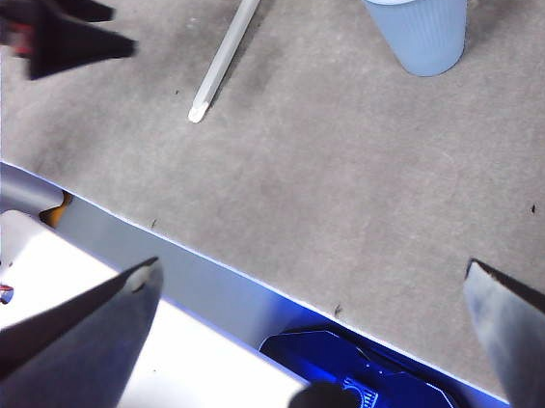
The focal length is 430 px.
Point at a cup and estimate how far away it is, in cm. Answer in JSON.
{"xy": [421, 26], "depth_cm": 31.1}
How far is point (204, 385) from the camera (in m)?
0.360
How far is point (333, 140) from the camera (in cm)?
39.9
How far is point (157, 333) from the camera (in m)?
0.398
